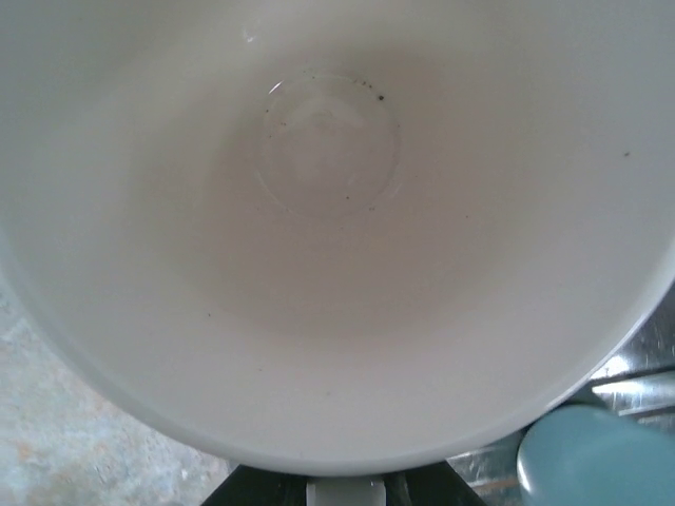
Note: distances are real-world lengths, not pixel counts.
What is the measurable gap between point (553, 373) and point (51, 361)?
0.727 feet

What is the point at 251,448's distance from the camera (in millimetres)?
61

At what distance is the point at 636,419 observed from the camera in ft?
0.668

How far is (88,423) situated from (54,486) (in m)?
0.038

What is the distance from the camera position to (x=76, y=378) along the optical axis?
0.658ft

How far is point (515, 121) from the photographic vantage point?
0.338ft

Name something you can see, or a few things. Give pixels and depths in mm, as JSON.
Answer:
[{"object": "pale blue handle", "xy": [596, 459], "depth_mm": 157}, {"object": "cup", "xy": [327, 211], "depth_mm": 151}]

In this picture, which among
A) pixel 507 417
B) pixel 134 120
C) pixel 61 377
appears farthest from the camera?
pixel 61 377

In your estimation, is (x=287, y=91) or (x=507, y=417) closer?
(x=507, y=417)

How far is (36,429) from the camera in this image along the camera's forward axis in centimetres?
20.3

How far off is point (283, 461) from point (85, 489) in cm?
20.9

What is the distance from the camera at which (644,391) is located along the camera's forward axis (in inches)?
7.97

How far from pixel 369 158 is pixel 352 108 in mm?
19

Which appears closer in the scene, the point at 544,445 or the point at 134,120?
the point at 134,120

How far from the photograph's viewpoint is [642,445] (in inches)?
6.09

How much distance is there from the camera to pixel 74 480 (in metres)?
0.206

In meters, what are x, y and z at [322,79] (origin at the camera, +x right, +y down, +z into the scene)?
(-0.005, -0.062, 0.146)

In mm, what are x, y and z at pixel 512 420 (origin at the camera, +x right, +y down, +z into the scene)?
(27, 26, 63)
